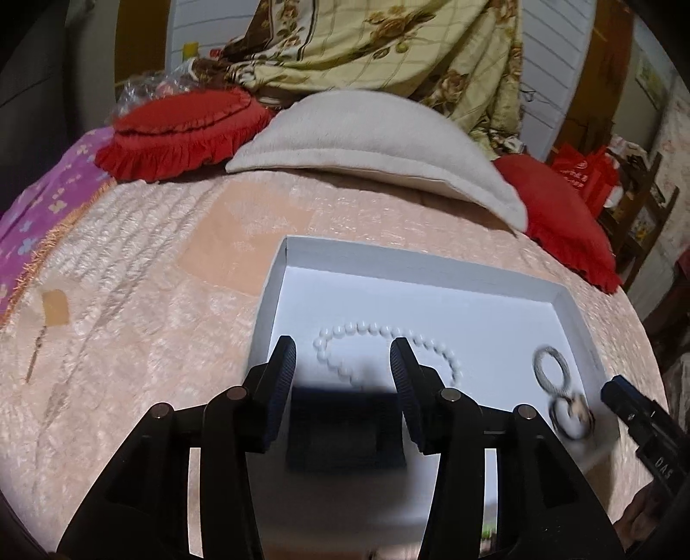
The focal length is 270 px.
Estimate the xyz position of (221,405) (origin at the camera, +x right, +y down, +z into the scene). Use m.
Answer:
(-0.037, 0.038, 0.070)

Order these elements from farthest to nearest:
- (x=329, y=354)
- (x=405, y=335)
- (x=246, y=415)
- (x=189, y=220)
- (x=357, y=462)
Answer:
(x=189, y=220) → (x=405, y=335) → (x=329, y=354) → (x=357, y=462) → (x=246, y=415)

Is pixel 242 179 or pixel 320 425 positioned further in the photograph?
pixel 242 179

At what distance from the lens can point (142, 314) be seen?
16.2cm

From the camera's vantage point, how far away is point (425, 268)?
232mm

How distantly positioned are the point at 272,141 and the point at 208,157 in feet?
0.286

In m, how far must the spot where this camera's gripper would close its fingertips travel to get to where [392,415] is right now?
0.068

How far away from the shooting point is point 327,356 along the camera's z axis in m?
0.181

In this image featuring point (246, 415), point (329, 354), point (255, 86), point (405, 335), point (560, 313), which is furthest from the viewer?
point (255, 86)

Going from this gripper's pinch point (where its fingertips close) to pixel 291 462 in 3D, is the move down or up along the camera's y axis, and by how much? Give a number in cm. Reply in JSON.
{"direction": "down", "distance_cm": 7.1}

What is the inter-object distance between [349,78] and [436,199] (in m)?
0.555

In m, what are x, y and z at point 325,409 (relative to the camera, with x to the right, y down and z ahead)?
(-0.010, 0.080, 0.155)

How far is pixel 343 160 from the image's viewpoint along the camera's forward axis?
0.307 meters

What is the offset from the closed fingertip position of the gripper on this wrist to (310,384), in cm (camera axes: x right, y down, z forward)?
(-2.0, 3.2, 3.4)

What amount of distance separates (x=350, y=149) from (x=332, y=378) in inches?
10.60

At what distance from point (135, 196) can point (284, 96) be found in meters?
0.538

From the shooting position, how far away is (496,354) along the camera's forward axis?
0.665 ft

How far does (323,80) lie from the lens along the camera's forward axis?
0.613 meters

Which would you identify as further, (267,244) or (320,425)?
(267,244)

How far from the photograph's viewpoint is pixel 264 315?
0.552ft

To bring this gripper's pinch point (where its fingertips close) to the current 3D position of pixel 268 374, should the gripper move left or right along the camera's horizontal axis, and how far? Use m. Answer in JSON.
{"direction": "left", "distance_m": 0.027}

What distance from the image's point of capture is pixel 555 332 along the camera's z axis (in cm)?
23.4

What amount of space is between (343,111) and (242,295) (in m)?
0.287

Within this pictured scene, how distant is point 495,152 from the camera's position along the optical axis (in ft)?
2.547

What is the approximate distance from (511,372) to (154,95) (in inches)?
41.61

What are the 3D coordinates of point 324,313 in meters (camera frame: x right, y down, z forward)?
(-0.013, 0.024, 0.204)

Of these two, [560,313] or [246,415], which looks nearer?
[246,415]
